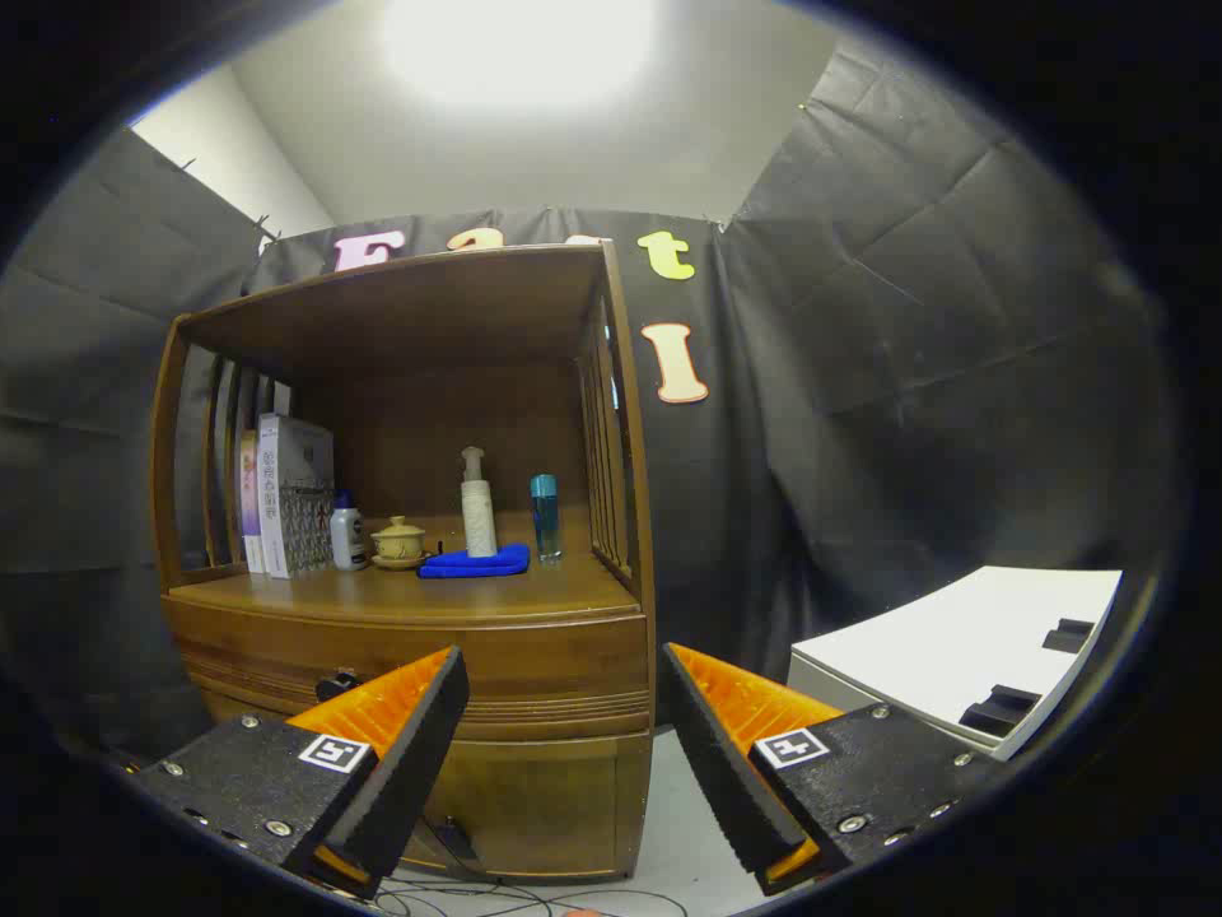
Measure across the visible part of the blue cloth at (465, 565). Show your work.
Actual size ≈ 14.9 cm
Edge pixels: (417, 573), (528, 556)
Size in pixels = √((528 − 417)² + (573 − 556)²) = 112 px
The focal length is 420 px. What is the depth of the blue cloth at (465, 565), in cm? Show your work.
Distance from the camera = focal length × actual size / size in pixels = 420 × 14.9 / 112 = 55.9 cm
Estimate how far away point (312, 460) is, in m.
0.573
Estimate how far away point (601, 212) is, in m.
1.237
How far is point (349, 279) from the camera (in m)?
0.358
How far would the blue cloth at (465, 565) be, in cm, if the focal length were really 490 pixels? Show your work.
Distance from the camera = focal length × actual size / size in pixels = 490 × 14.9 / 112 = 65.2 cm
